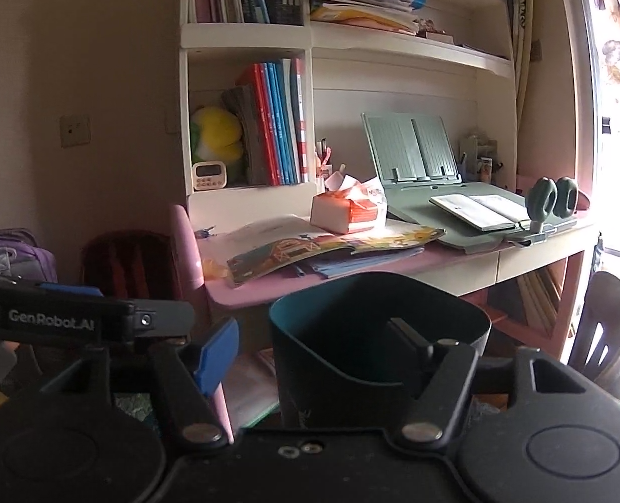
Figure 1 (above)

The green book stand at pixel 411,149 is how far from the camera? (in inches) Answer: Maybe 40.8 in.
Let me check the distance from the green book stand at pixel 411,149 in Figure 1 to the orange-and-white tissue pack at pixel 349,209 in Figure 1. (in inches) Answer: ~20.1 in
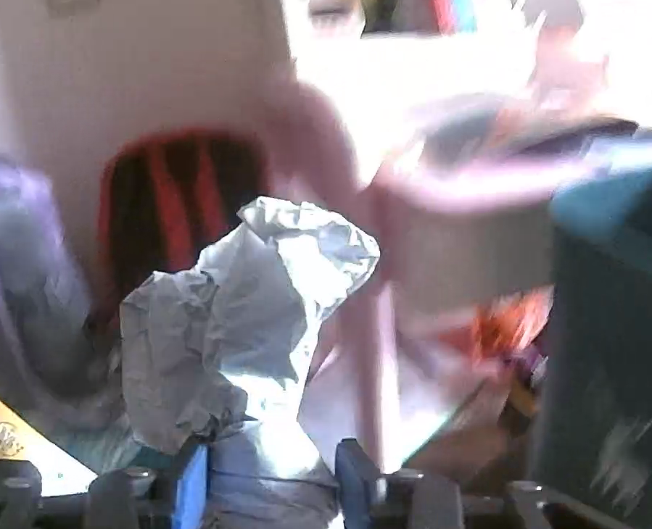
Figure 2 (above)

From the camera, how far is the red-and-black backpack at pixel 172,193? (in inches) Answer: Depth: 30.8 in.
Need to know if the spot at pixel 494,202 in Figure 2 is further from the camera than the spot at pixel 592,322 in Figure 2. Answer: Yes.
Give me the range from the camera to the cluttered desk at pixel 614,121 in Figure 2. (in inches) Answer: Looks like 15.1 in.
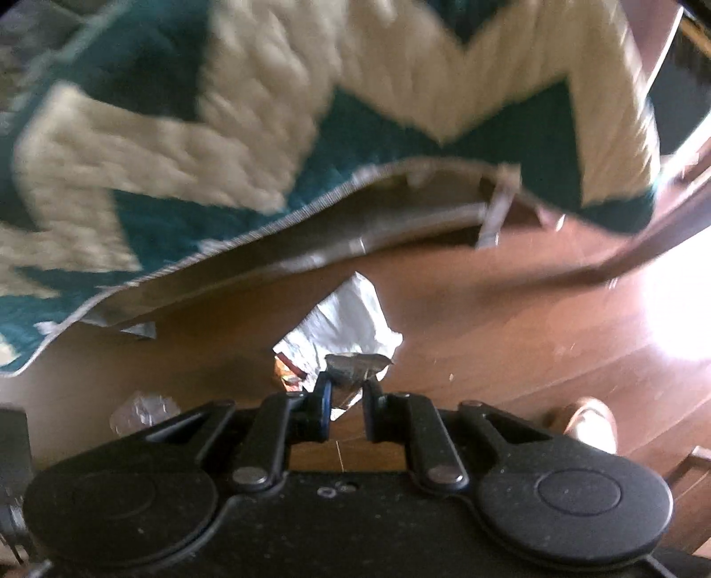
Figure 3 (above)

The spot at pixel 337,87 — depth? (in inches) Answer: I'd estimate 5.9 in.
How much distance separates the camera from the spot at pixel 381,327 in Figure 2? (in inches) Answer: Somewhere near 17.3 in.
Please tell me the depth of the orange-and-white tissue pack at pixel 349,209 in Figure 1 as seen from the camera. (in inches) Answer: 25.3 in, roughly.
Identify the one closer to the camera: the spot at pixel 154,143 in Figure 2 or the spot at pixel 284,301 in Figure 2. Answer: The spot at pixel 284,301 in Figure 2 is nearer.
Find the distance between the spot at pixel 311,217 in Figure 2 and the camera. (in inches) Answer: Somewhere near 5.7 in.
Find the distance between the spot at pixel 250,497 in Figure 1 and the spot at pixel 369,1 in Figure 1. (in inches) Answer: Estimated: 40.3 in.
